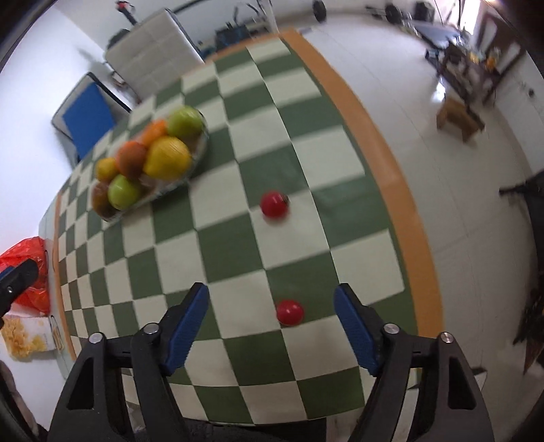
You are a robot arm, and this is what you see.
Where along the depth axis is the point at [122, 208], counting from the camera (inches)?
10.6in
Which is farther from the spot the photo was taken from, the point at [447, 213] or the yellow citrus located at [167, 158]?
the point at [447, 213]
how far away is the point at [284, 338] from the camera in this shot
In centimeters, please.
23.0cm
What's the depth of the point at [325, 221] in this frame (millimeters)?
242mm
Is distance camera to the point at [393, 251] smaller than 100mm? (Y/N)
N
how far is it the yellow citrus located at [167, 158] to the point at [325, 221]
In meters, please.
0.215m
